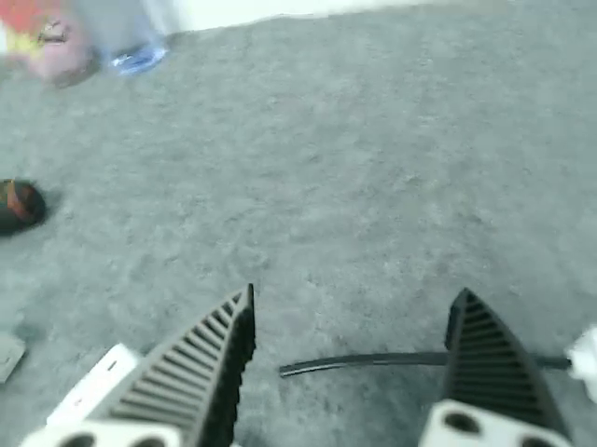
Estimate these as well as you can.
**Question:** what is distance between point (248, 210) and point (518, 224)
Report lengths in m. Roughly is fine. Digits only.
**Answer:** 0.16

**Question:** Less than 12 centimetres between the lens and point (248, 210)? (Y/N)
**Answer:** N

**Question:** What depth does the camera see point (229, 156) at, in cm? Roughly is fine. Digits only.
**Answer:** 32

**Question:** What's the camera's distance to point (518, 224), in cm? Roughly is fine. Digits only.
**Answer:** 24

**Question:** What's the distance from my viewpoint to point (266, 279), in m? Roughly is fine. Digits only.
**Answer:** 0.25

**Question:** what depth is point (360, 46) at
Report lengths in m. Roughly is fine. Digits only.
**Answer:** 0.38

